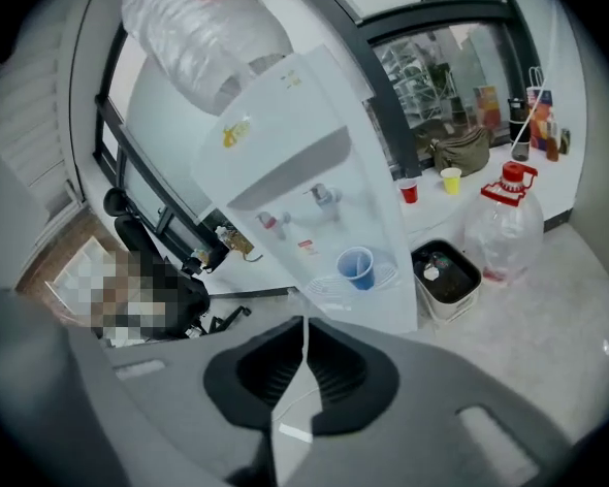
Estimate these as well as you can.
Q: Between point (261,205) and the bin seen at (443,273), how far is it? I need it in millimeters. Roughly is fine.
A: 683
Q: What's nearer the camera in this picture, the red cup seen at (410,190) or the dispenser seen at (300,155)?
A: dispenser
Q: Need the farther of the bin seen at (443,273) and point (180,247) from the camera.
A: point (180,247)
